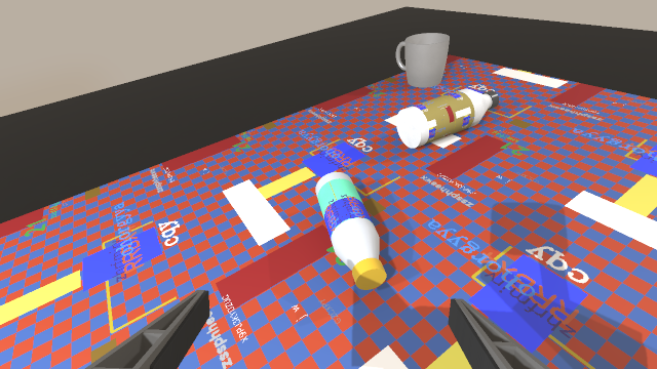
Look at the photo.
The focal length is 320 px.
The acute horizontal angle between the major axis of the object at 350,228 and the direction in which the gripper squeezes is 75°.
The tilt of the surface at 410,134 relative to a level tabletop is 90°.
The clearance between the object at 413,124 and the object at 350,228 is 5.5in.
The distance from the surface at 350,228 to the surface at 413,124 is 9.2in.
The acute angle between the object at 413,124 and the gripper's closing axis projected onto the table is 27°.
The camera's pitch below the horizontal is 37°.
